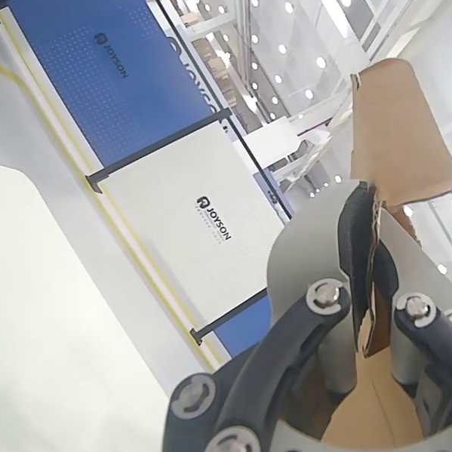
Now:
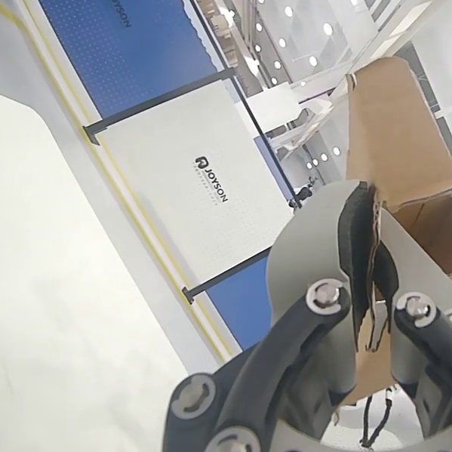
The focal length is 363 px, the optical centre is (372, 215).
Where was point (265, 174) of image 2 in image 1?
[268, 209]
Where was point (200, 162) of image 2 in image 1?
[201, 202]
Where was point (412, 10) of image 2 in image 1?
[401, 38]
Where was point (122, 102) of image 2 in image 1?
[123, 149]
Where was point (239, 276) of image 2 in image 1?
[247, 313]
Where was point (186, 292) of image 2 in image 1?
[194, 333]
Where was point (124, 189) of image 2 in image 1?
[128, 233]
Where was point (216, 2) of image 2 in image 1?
[212, 46]
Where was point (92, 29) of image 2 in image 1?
[91, 81]
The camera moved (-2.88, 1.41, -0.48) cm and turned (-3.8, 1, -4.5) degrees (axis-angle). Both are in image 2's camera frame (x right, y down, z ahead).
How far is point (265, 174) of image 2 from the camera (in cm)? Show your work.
Same point in image 1: (268, 209)
Lens distortion: small
Without the rotation = (268, 209) rotated by (3.8, -1, 4.5) degrees = (262, 176)
Shift in x = 262 - 265 = -3 px, too small to triangulate
Depth ≈ 300.0 cm
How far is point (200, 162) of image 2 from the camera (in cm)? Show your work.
Same point in image 1: (201, 202)
Lens distortion: small
Without the rotation = (201, 202) rotated by (3.8, -1, 4.5) degrees = (195, 164)
Shift in x = 195 - 200 = -5 px, too small to triangulate
Depth ≈ 285.4 cm
